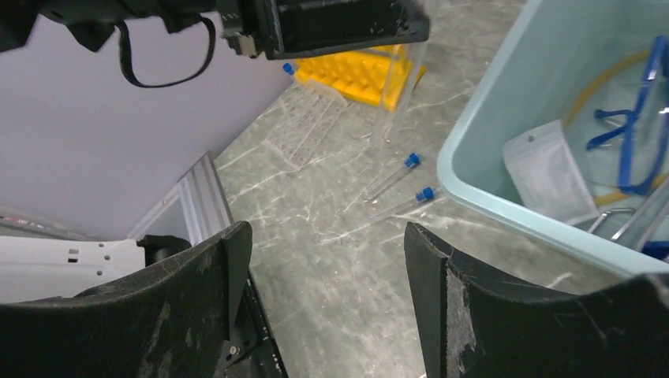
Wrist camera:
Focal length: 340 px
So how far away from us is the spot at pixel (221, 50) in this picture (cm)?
55.8

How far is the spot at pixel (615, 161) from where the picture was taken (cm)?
31.9

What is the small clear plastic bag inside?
The pale blue bin

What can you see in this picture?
My dark gripper fingers are over a grey tabletop with blue-capped clear tubes, a yellow rack, a pale blue bin holding various items, and parts of other robotic equipment.

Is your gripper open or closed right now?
Open

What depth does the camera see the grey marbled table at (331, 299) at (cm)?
42.0

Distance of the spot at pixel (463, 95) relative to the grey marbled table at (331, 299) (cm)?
30.5

